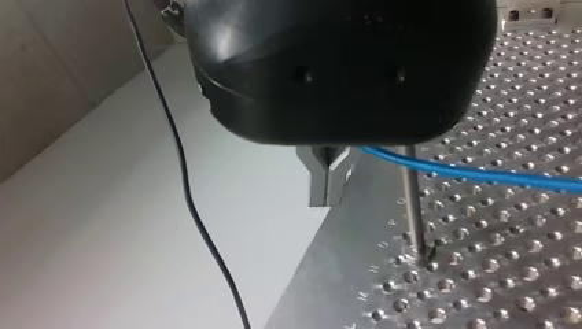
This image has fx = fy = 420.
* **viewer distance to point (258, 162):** 5.5 ft
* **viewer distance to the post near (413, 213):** 0.8 ft
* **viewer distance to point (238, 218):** 4.7 ft
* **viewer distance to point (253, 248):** 4.3 ft
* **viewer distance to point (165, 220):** 4.9 ft
